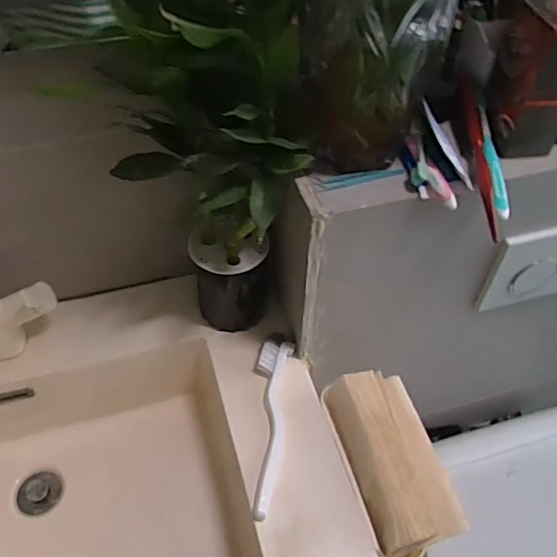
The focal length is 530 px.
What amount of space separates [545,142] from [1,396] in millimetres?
780

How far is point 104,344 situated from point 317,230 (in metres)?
0.400

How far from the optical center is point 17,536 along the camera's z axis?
733mm

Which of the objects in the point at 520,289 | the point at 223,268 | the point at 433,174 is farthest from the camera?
the point at 520,289

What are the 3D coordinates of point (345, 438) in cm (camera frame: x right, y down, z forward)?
(8.6, 20.5, 68.7)

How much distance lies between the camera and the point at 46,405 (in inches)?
30.43

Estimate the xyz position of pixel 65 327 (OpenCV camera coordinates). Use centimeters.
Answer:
(-31.5, 7.3, 79.1)

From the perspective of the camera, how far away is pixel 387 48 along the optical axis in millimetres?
465

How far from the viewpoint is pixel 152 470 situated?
2.603 ft

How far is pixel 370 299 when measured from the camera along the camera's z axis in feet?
2.372

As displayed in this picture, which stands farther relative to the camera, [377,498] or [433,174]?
[377,498]

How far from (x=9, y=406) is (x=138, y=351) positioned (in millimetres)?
195

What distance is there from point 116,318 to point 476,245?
1.718 feet

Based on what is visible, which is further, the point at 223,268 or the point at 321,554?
the point at 223,268

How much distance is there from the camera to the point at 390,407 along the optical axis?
26.85 inches

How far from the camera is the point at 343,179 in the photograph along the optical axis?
581mm

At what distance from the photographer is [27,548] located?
725 mm

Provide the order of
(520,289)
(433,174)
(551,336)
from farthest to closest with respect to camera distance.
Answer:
(551,336), (520,289), (433,174)

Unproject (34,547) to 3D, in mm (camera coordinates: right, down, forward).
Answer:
(-332, 365, 727)

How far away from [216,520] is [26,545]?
26.0cm

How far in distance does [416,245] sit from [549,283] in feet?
0.883

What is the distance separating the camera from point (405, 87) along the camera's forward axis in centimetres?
50.8

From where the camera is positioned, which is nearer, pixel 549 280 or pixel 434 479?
pixel 434 479
